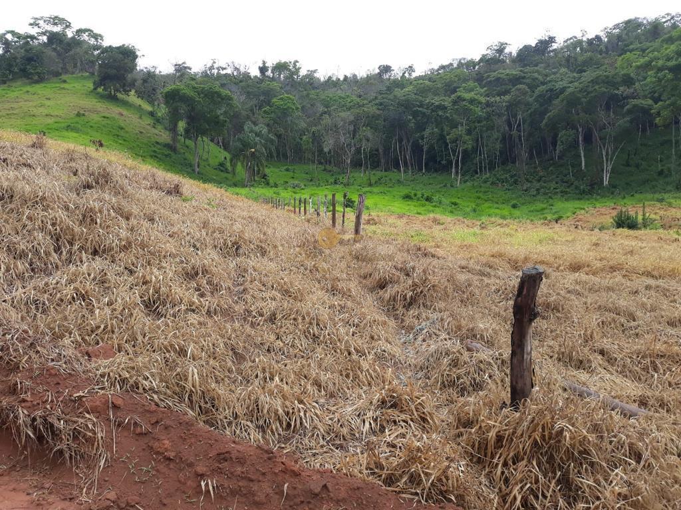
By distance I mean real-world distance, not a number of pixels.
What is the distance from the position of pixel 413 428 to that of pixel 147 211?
5836 millimetres

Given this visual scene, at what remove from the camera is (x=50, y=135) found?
1073 inches

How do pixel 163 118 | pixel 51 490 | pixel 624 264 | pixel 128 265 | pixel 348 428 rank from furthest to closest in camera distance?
pixel 163 118 > pixel 624 264 > pixel 128 265 > pixel 348 428 > pixel 51 490

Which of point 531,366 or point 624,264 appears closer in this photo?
point 531,366

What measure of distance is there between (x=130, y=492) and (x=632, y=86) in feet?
145

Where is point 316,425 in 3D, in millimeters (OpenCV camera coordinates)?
(-210, 1472, 3484)

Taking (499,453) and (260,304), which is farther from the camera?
(260,304)

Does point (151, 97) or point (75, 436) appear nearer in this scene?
point (75, 436)

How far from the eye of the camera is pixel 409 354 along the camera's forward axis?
5.04m

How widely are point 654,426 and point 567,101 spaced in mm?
36290

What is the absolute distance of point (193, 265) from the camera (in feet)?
19.3

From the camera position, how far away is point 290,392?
371 cm

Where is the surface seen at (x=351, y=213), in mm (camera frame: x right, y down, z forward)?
(604, -2288, 22219)

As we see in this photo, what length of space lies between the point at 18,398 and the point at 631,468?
466cm

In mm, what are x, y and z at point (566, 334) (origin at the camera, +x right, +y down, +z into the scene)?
(3109, 1091, 5543)

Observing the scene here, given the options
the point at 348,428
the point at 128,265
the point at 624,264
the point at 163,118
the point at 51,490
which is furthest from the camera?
the point at 163,118

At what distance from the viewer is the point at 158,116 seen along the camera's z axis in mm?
47594

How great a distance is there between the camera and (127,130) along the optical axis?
38.6 meters

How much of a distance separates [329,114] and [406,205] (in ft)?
97.1

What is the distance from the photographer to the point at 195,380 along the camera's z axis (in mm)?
3625

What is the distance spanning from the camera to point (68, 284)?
4703mm

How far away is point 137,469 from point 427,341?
3544 millimetres

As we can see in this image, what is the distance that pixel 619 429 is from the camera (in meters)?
3.25
